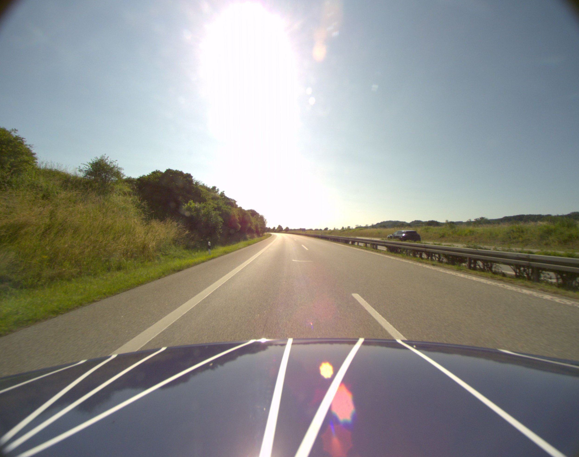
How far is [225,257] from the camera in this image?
14.3 meters

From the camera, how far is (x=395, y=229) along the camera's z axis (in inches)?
2070

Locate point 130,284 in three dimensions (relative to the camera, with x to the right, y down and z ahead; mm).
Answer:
(-5126, 1821, 6762)

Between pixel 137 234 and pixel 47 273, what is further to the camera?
pixel 137 234

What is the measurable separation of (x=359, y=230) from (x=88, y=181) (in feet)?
219

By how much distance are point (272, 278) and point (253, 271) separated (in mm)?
1567

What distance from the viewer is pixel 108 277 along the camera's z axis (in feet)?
29.9

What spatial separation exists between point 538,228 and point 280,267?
86.9ft

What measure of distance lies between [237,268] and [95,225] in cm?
829

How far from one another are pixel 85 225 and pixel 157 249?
163 inches

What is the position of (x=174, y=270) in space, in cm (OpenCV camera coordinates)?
(-487, 179, 890)

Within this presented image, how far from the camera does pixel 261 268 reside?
9.52 meters

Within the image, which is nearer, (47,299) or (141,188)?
(47,299)

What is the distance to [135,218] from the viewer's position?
1649 cm

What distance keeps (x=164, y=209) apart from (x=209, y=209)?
14.3 ft

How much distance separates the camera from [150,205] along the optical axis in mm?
20701

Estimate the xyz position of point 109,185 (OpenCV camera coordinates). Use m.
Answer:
(-13.59, -3.20, 16.03)

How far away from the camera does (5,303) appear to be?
19.4ft

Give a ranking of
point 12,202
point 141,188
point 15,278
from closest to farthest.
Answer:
point 15,278 → point 12,202 → point 141,188

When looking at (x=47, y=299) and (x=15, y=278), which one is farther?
(x=15, y=278)

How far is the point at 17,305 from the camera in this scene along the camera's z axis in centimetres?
584

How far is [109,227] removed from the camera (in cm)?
1245

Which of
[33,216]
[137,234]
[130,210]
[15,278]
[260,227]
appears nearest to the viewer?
[15,278]
